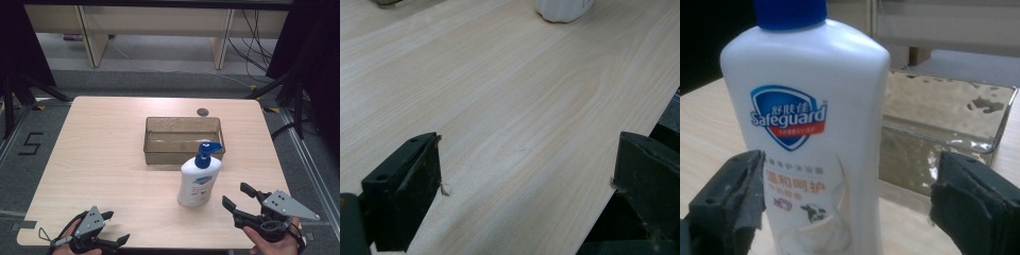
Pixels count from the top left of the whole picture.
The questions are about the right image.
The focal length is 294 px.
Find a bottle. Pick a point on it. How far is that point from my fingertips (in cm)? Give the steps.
Where the fingertips would meet: at (845, 172), depth: about 11.2 cm
Bottle: at (810, 135), depth: about 16.4 cm
Ahead = object depth - fingertip depth = 16.4 - 11.2 = 5.2 cm
Right of the fingertips: about -1.6 cm
Down from the fingertips: about -1.7 cm
Total distance = sqrt(ahead^2 + right^2 + down^2) = sqrt(5.2^2 + (-1.6)^2 + (-1.7)^2) = 5.7 cm
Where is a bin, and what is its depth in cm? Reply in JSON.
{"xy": [949, 115], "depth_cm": 41.4}
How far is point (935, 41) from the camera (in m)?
1.61
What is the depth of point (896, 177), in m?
0.33
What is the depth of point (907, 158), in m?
0.31
